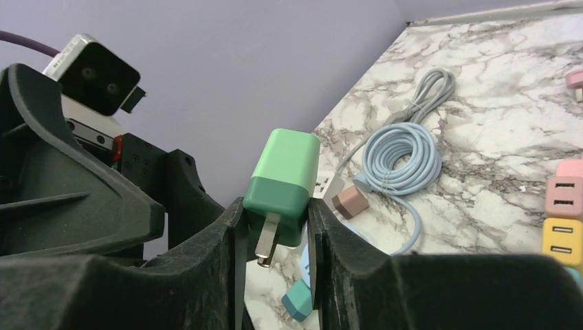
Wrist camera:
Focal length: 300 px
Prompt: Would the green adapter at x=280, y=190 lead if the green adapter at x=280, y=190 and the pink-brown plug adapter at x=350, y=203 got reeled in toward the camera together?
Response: yes

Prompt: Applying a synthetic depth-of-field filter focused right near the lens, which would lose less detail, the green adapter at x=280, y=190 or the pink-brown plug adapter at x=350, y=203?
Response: the green adapter

